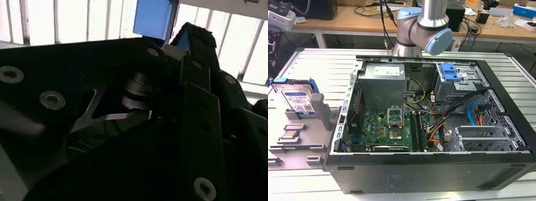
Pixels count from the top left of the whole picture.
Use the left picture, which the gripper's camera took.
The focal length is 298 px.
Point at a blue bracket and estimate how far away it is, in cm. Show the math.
Pixel: (154, 15)
Opposite edges: (136, 13), (169, 19)
Apparent size = √((169 - 136)² + (19 - 13)²) = 34 px
True size ≈ 2.1 cm
Depth = focal length · true size / apparent size = 298 · 2.1 / 34 = 18.4 cm
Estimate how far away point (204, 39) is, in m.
0.151
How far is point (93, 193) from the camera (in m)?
0.061
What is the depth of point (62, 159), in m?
0.074
